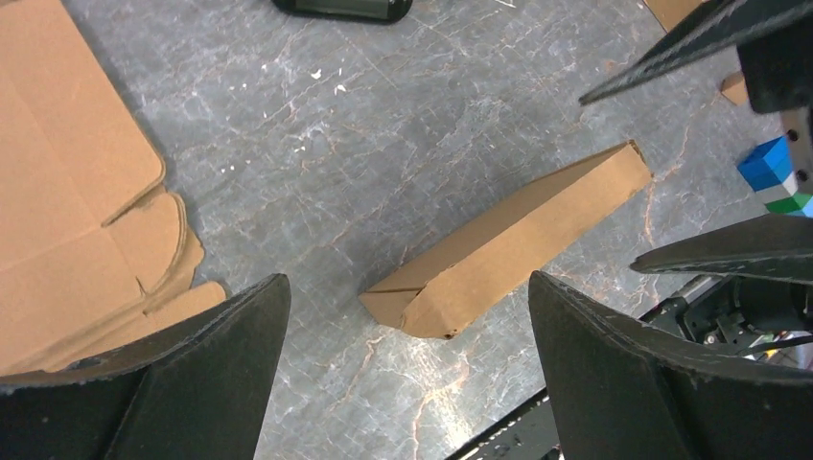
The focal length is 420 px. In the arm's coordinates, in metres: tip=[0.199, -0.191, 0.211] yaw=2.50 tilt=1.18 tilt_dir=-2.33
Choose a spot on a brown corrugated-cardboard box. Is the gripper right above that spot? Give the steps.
Brown corrugated-cardboard box: pixel (428, 301)
Where the gripper would land: (340, 322)
Offset right in the image ≈ 0.030 m
Offset up in the image ≈ 0.002 m
Image right, in the arm's axes = (cos(yaw), sin(yaw)) = (cos(2.50), sin(2.50)) = (-0.801, 0.598)
Image up, in the arm's axes = (-sin(yaw), cos(yaw)) = (-0.598, -0.801)
Move = offset right * image right + offset up * image up = 0.030 * (-0.801, 0.598) + 0.002 * (-0.598, -0.801) = (-0.025, 0.016) m
Goal = tip + move = (0.199, -0.191) + (-0.025, 0.016) = (0.174, -0.175) m
Distance to move = sqrt((-0.025)^2 + 0.016^2) = 0.030 m
Lined up (within 0.02 m)? 0.030 >= 0.02, so no
